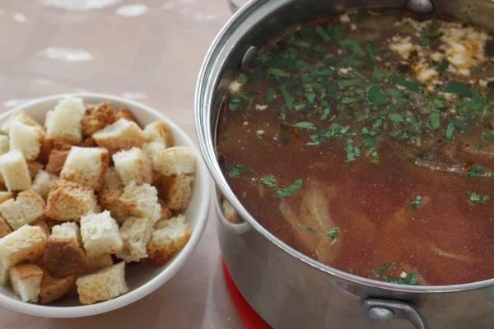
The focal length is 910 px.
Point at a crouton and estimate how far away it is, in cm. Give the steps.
Pixel: (119, 136)
Edge pixels: (94, 139), (143, 133)
Apparent size = sqrt((143 - 94)**2 + (139 - 133)**2) = 49 px
Physical size ~ 2.4 cm
Depth = focal length * physical size / apparent size = 910 * 2.4 / 49 = 44.6 cm
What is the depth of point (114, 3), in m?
0.575
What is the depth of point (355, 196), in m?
0.394
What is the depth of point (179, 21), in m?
0.569
